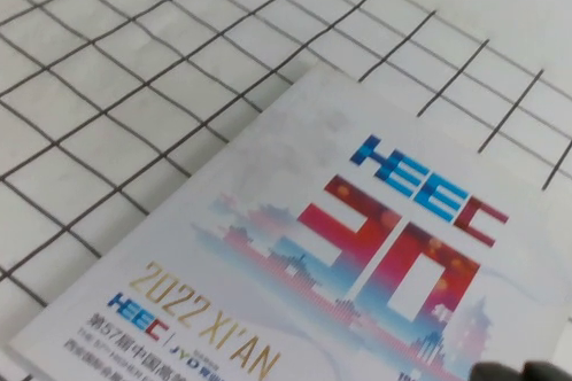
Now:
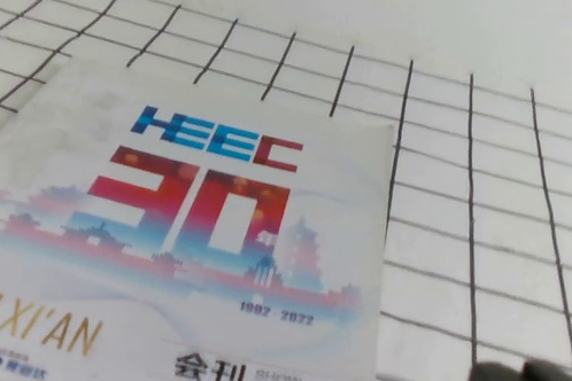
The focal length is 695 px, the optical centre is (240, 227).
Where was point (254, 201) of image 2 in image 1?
[442, 268]
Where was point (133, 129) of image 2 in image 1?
[353, 158]
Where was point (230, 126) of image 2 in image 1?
[442, 177]
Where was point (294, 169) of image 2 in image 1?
[491, 243]
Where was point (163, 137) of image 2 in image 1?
[377, 174]
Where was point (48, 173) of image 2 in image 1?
[270, 189]
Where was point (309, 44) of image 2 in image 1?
[552, 88]
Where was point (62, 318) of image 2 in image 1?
[250, 340]
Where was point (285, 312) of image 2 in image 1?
out of view
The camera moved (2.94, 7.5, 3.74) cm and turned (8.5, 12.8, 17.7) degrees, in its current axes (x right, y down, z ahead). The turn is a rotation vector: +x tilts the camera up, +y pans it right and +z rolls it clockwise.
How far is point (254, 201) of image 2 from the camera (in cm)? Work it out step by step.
In image 1: (442, 268)
Lens distortion: small
Corrected for the turn = (442, 268) rotated by (-8.5, -12.8, -17.7) degrees = (303, 329)
Parallax in y = 329 − 201 = 128 px
Pixels from centre = 329 − 227 = 102 px
Depth = (focal length × move down − pixels from centre × move ahead) ÷ parallax = (695 × 7.5 − 102 × 3.74) ÷ 128 = (5212.5 − 381.48) ÷ 128 = 4831.02 ÷ 128 = 37.7 cm
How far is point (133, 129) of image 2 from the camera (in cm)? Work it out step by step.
In image 1: (353, 158)
Lens distortion: small
Corrected for the turn = (353, 158) rotated by (-8.5, -12.8, -17.7) degrees = (189, 253)
Parallax in y = 253 − 129 = 124 px
Pixels from centre = 253 − 227 = 26 px
Depth = (focal length × move down − pixels from centre × move ahead) ÷ parallax = (695 × 7.5 − 26 × 3.74) ÷ 124 = (5212.5 − 97.24) ÷ 124 = 5115.26 ÷ 124 = 41.3 cm
